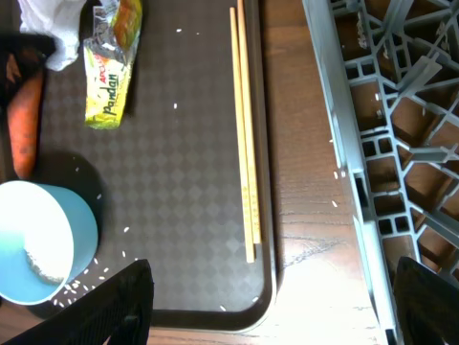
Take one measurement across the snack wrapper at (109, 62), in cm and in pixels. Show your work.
Actual span ~ 4.5 cm
Edges: (84, 58), (132, 67)
Apparent span = sqrt((132 - 84)**2 + (67 - 58)**2) = 49 px
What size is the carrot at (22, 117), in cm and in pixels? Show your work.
Actual span ~ 9.9 cm
Edges: (18, 174), (26, 82)
Apparent span = sqrt((26 - 18)**2 + (174 - 82)**2) = 92 px
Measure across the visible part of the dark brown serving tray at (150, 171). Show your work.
Actual span ~ 30.1 cm
Edges: (141, 30), (160, 326)
Apparent span = sqrt((160 - 141)**2 + (326 - 30)**2) = 297 px
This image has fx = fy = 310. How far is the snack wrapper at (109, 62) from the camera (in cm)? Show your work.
Depth = focal length * actual span / apparent span = 310 * 4.5 / 49 = 28.5 cm
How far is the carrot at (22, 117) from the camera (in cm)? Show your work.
Depth = focal length * actual span / apparent span = 310 * 9.9 / 92 = 33.4 cm
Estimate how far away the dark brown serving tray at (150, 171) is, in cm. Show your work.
Depth = focal length * actual span / apparent span = 310 * 30.1 / 297 = 31.4 cm
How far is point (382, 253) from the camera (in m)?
0.184
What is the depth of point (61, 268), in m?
0.329
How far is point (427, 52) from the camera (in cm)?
24.5
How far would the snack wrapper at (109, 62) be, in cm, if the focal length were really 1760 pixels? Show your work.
Depth = focal length * actual span / apparent span = 1760 * 4.5 / 49 = 161.6 cm
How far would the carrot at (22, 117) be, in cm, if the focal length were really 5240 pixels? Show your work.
Depth = focal length * actual span / apparent span = 5240 * 9.9 / 92 = 563.9 cm
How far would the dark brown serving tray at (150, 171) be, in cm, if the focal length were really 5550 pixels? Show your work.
Depth = focal length * actual span / apparent span = 5550 * 30.1 / 297 = 562.5 cm
